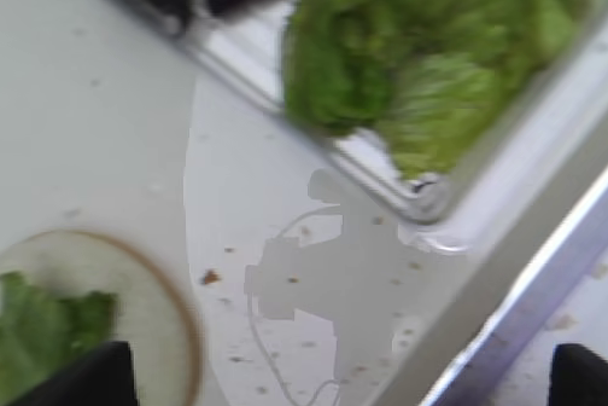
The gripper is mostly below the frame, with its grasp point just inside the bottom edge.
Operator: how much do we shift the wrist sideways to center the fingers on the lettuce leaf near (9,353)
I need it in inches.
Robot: Just about 4.4in left.
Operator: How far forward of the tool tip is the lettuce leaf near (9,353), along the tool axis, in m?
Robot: It's 0.073m.
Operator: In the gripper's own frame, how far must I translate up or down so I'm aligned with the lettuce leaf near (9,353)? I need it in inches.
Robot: Move 1.6in down.
